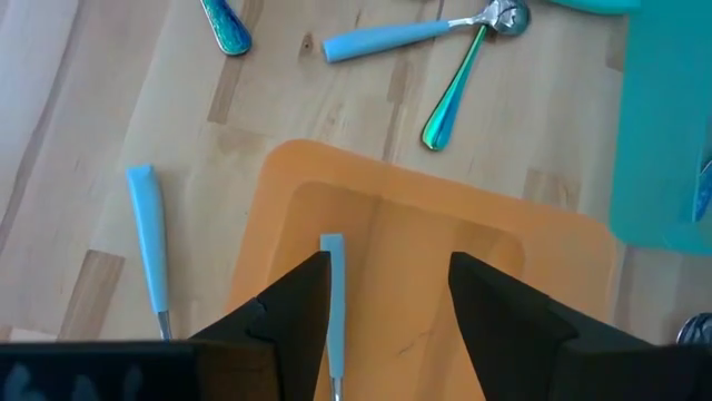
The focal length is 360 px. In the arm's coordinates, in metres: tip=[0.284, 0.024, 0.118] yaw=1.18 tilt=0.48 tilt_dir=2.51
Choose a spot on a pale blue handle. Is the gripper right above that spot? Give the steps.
Pale blue handle: pixel (367, 40)
Where the gripper would land: (351, 255)
Offset right in the image ≈ 0.009 m
Offset up in the image ≈ 0.140 m
Image right, in the arm's axes = (cos(yaw), sin(yaw)) = (cos(1.18), sin(1.18)) = (0.381, 0.925)
Image up, in the arm's axes = (-sin(yaw), cos(yaw)) = (-0.925, 0.381)
Move = offset right × image right + offset up × image up = 0.009 × (0.381, 0.925) + 0.140 × (-0.925, 0.381) = (-0.126, 0.062) m
New position = tip + move = (0.284, 0.024) + (-0.126, 0.062) = (0.158, 0.086) m
Length of the move = √((-0.126)² + 0.062²) = 0.140 m
Lined up (within 0.02 m)? 0.140 ≥ 0.02, so no
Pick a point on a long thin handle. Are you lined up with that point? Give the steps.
Long thin handle: pixel (438, 127)
Where the gripper would land: (351, 255)
Offset right in the image ≈ 0.060 m
Offset up in the image ≈ 0.086 m
Image right, in the arm's axes = (cos(yaw), sin(yaw)) = (cos(1.18), sin(1.18)) = (0.381, 0.925)
Image up, in the arm's axes = (-sin(yaw), cos(yaw)) = (-0.925, 0.381)
Move = offset right × image right + offset up × image up = 0.060 × (0.381, 0.925) + 0.086 × (-0.925, 0.381) = (-0.057, 0.088) m
New position = tip + move = (0.284, 0.024) + (-0.057, 0.088) = (0.227, 0.112) m
Length of the move = √((-0.057)² + 0.088²) = 0.105 m
Lined up (within 0.02 m)? 0.105 ≥ 0.02, so no
